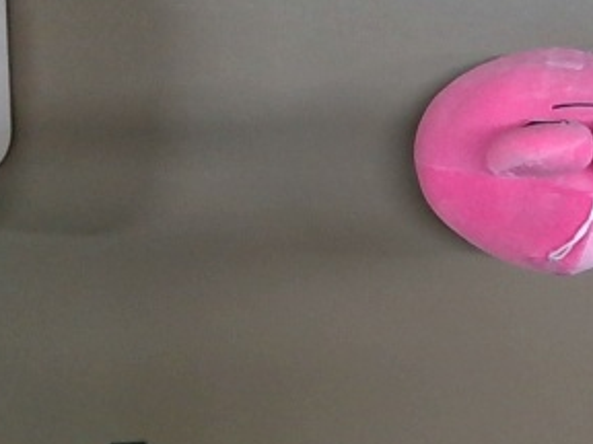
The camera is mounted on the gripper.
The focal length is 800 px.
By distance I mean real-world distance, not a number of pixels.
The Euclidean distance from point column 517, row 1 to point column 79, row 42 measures 34.4 centimeters.
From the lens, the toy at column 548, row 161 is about 42.3 centimeters away.
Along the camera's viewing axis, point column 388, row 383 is 69.0 centimeters out.
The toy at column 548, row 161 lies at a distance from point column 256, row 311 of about 33.7 centimeters.
